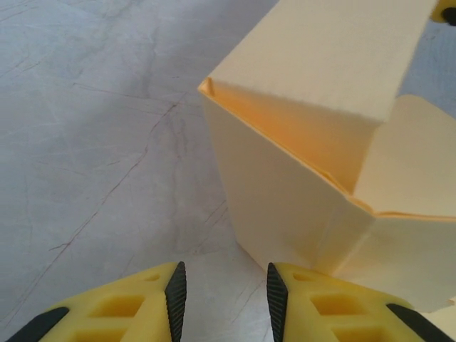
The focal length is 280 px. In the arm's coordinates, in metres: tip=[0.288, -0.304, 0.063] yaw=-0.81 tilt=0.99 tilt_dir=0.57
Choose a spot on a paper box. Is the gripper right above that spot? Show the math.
Paper box: pixel (338, 167)
Spot straight below the gripper: (199, 291)
Offset right in the image ≈ 0.010 m
Offset up in the image ≈ 0.015 m
Image right, in the arm's axes = (cos(yaw), sin(yaw)) = (cos(-0.81), sin(-0.81)) = (0.689, -0.724)
Image up, in the arm's axes = (-sin(yaw), cos(yaw)) = (0.724, 0.689)
Move = offset right × image right + offset up × image up = 0.010 × (0.689, -0.724) + 0.015 × (0.724, 0.689) = (0.018, 0.003) m
Target = tip + move = (0.288, -0.304) + (0.018, 0.003) = (0.306, -0.301) m
Distance to move = √(0.018² + 0.003²) = 0.018 m
Lined up (within 0.02 m)? 0.018 < 0.02, so yes
